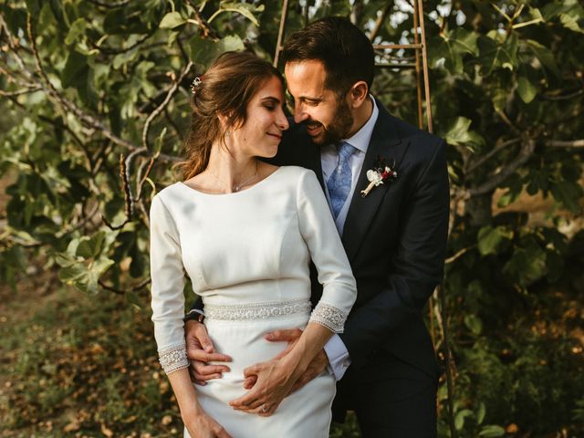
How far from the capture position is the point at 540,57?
8.39 feet

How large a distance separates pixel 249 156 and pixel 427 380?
3.17 feet

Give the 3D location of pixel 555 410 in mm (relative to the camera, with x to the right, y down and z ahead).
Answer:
(1375, 998, 3221)

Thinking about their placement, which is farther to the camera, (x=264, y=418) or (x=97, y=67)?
(x=97, y=67)

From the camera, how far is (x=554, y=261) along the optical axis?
11.2 feet

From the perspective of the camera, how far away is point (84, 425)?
3.53m

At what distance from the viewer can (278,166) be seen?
2064mm

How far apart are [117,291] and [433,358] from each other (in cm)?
145

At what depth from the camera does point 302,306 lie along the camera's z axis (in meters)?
1.85

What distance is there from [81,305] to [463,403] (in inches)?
125

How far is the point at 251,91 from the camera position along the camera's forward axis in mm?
1854

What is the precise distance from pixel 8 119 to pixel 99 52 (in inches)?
287

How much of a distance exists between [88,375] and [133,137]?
5.74ft

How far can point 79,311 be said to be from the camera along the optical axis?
16.2 feet

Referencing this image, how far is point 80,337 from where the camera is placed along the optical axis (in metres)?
4.56

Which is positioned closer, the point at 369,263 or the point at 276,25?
the point at 369,263

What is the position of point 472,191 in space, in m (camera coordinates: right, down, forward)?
(0.93, -0.14, 3.19)

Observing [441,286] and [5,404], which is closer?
[441,286]

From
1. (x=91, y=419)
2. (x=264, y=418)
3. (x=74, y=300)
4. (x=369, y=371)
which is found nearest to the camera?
(x=264, y=418)

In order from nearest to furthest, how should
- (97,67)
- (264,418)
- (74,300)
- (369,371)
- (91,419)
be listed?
(264,418)
(369,371)
(97,67)
(91,419)
(74,300)

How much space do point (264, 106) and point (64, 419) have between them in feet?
8.63

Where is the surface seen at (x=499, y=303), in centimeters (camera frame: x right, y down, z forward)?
(138, 56, 409)

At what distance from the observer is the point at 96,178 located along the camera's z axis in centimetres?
410
